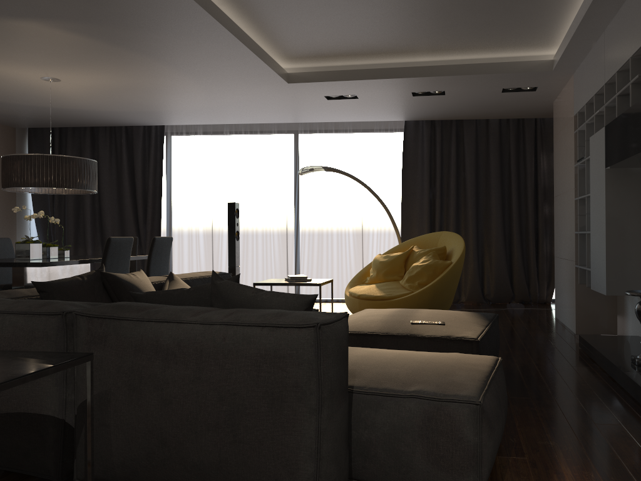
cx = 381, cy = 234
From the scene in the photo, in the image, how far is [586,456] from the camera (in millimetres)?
2386

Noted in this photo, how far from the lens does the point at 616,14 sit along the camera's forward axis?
383 centimetres

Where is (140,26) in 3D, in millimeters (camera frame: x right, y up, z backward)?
(-1757, 1523, -4025)

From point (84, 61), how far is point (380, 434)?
4429 mm

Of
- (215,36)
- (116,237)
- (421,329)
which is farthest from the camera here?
(116,237)

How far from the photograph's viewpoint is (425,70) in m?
5.36

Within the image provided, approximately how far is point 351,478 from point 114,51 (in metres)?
4.05

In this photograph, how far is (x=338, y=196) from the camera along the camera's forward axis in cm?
797

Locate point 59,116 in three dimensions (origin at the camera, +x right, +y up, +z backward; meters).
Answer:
(-4.08, 1.51, -6.98)

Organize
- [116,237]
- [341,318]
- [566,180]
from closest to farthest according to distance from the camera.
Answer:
[341,318] → [116,237] → [566,180]

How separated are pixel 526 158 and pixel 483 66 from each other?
7.89 ft

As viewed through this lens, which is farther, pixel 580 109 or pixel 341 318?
pixel 580 109

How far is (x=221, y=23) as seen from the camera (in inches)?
157

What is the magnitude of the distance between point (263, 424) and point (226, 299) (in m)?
0.61

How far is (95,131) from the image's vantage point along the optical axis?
7.96 meters

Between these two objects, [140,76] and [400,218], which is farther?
[400,218]

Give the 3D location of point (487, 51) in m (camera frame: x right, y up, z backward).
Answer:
(1.01, 1.73, -5.19)

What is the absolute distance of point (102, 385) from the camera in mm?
2016

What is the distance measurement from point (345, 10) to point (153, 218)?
4994 millimetres

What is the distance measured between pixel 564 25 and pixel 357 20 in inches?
67.2

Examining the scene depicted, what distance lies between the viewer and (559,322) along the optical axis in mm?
5980

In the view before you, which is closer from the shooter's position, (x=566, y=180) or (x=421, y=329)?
(x=421, y=329)

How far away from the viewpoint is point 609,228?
164 inches
